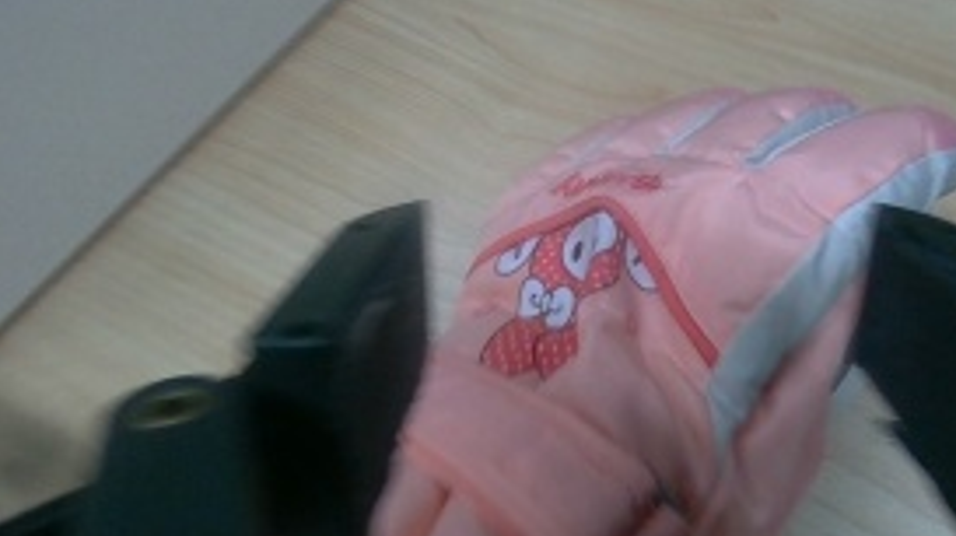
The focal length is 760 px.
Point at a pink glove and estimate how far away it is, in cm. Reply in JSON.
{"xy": [614, 429], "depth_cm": 13.2}
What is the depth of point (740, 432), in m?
0.146
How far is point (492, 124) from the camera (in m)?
0.296
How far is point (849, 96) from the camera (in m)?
0.298
